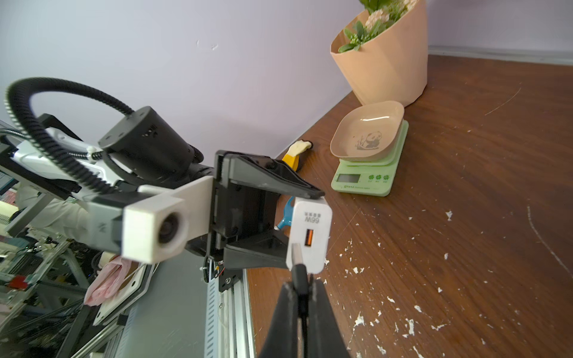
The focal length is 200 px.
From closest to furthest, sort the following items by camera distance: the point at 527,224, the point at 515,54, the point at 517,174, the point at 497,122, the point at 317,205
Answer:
the point at 317,205, the point at 527,224, the point at 517,174, the point at 497,122, the point at 515,54

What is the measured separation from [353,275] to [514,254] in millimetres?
204

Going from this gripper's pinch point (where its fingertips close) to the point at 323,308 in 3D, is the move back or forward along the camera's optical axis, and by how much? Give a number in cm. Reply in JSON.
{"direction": "back", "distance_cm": 2.0}

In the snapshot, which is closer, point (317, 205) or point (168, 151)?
point (317, 205)

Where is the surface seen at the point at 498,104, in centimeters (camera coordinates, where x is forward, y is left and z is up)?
(36.0, -36.3, 12.8)

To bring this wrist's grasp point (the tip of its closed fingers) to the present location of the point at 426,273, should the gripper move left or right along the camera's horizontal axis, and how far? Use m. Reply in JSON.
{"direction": "right", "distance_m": 0.176}

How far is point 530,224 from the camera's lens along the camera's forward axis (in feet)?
0.82

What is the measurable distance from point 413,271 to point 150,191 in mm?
332

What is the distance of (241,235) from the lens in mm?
199

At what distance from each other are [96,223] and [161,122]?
109 millimetres

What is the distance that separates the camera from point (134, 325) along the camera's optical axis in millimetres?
633

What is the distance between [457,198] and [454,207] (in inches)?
0.63

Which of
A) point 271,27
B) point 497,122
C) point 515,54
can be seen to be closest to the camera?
point 497,122

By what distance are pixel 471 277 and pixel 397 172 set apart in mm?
195

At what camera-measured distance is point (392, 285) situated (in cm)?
29.7

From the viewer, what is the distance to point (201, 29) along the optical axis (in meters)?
0.54

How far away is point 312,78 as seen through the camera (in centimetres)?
68.8

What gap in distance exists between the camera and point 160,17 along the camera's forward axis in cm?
50.7

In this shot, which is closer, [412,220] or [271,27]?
[412,220]

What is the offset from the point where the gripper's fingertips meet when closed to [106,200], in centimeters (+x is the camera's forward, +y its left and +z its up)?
(2.5, 11.8, 4.0)

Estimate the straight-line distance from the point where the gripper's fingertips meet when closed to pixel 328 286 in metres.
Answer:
0.29

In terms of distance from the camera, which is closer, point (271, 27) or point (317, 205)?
point (317, 205)

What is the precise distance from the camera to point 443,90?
1.473ft

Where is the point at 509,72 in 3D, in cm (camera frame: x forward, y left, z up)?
(38.3, -40.7, 19.3)

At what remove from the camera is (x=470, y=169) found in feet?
1.07

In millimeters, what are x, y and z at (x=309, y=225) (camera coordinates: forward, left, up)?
(145, -10, -31)

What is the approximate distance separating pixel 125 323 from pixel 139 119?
0.82m
